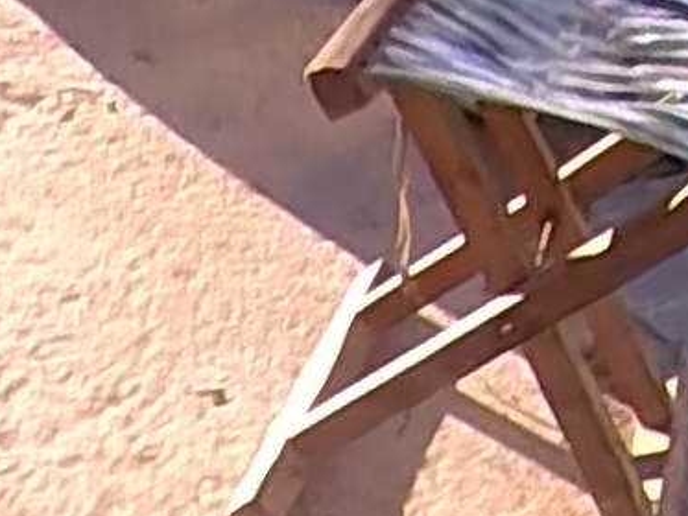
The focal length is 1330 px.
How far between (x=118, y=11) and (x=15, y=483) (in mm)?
732

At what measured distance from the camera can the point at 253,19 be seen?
4.757ft

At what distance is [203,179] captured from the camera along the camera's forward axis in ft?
3.594

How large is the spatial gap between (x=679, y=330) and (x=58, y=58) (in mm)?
620

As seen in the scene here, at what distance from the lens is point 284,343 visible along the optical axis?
3.042 ft

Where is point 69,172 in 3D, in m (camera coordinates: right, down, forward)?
(-0.226, -0.071, 1.076)

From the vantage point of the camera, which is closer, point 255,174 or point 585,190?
point 585,190

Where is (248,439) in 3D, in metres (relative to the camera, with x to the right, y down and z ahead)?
(-0.061, 0.116, 0.843)

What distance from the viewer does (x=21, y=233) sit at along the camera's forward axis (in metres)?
0.992

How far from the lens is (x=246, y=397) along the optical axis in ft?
2.856

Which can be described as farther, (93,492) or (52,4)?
(52,4)

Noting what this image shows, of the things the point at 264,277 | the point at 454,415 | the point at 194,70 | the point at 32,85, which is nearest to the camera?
the point at 454,415

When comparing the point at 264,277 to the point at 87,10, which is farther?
the point at 87,10

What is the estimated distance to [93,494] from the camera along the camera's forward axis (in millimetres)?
779

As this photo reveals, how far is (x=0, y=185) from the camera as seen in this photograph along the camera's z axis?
3.410ft

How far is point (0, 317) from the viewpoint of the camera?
0.899 metres

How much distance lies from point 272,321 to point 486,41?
31.0cm

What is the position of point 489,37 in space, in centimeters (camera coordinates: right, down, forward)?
(7.7, -11.7, 71.4)

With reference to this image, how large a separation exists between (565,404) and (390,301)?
7.17 inches

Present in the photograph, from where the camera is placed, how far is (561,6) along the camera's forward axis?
77.3 centimetres

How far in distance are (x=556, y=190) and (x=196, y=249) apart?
1.012 ft

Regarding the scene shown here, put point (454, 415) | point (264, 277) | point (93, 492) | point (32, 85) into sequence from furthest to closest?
1. point (32, 85)
2. point (264, 277)
3. point (454, 415)
4. point (93, 492)

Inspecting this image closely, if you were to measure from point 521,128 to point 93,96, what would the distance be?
1.704ft
